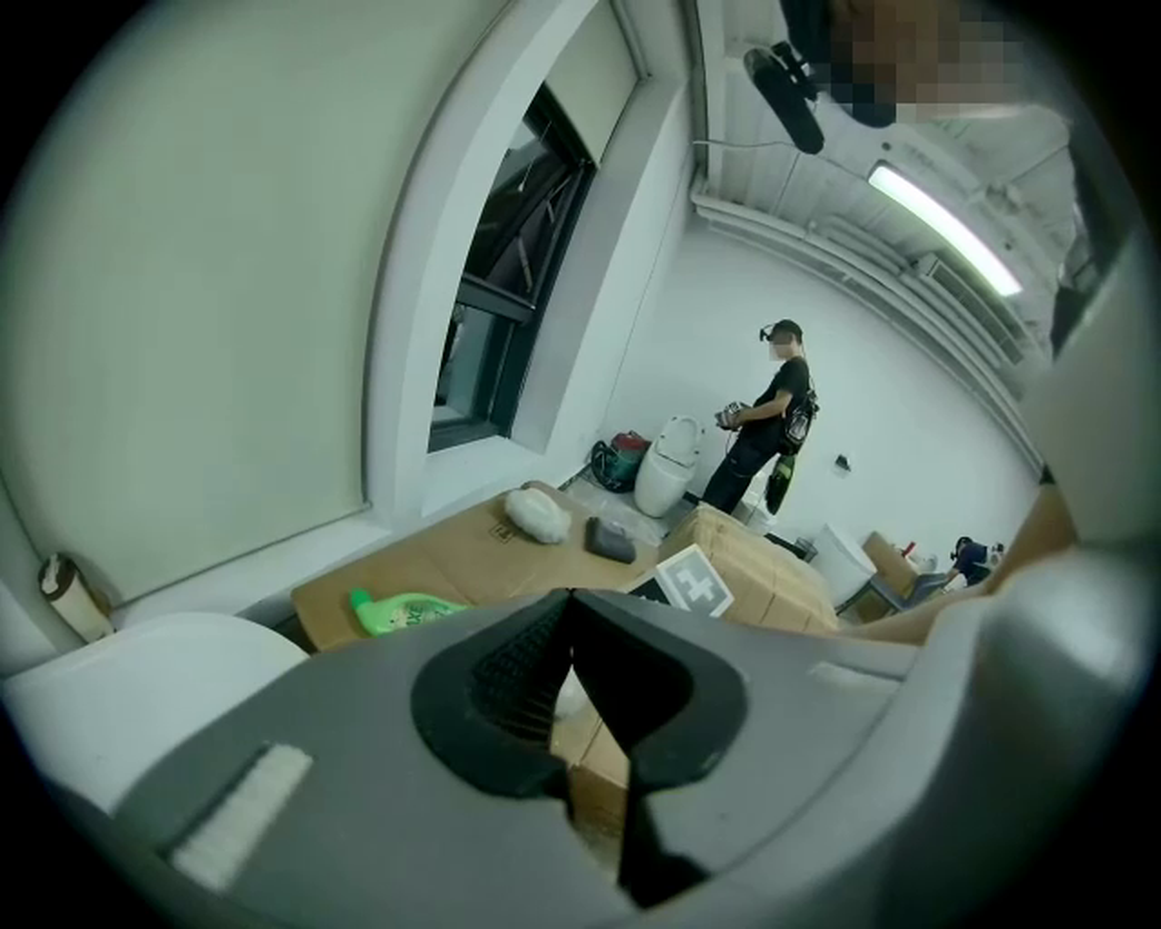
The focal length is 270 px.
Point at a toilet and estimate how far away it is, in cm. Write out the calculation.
Position in the image: (672, 459)
Edge pixels: (646, 512), (692, 419)
Span in the image = sqrt((692 - 646)^2 + (512 - 419)^2) = 104 px
True span ≈ 87.3 cm
Depth = focal length * true span / span in the image = 270 * 87.3 / 104 = 226.6 cm
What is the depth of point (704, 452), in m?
2.547
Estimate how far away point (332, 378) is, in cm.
49.0
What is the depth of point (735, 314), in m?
2.142
